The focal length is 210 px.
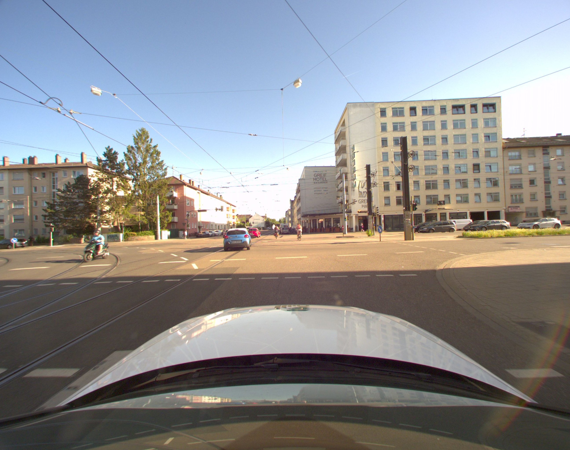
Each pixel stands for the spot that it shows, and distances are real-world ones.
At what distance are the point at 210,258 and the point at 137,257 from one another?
4.64 metres

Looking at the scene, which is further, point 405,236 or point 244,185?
point 244,185

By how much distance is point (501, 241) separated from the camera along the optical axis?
1347 cm

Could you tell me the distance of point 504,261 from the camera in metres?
7.46

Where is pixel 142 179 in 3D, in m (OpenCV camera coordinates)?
(-28.01, -8.41, 40.66)

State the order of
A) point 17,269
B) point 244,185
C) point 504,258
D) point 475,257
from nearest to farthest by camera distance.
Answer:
point 504,258, point 475,257, point 17,269, point 244,185

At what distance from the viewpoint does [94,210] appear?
125 feet

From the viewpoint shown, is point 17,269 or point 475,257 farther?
point 17,269

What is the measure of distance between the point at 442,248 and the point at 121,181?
46.4m

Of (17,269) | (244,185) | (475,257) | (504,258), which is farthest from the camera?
(244,185)

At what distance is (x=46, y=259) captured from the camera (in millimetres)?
12453

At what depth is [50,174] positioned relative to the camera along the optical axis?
42.2m

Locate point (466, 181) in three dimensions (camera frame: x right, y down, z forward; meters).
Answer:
(33.78, -7.93, 40.61)

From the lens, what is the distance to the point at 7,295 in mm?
5138

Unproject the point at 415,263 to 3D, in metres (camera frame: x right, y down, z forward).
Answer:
(4.61, 1.44, 7.75)

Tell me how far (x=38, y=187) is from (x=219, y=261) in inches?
2264

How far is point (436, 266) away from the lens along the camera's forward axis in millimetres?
7219

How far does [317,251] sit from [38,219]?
5957 cm

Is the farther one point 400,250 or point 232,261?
point 400,250

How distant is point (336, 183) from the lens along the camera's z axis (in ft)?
173

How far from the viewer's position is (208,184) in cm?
1960

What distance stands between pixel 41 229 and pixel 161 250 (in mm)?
47817

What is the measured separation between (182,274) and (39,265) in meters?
9.21
